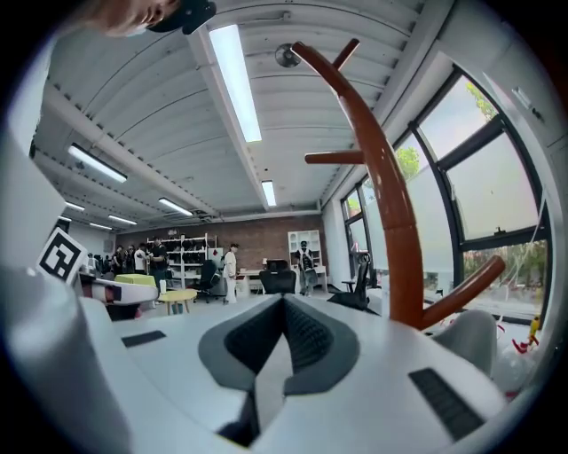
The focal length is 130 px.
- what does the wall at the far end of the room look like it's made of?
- it looks like it's made of brick.
- For my depth test, please say which of the coat rack at column 390, row 204 and the spot at pixel column 390, row 126 is the farther object.
- the spot at pixel column 390, row 126
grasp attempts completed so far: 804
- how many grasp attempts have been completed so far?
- 804 grasp attempts have been completed so far.
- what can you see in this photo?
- there's a gripper, a brown post with pegs, big windows, ceiling lights, office chairs, shelves and some people in the background.
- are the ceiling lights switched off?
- no, they're on.
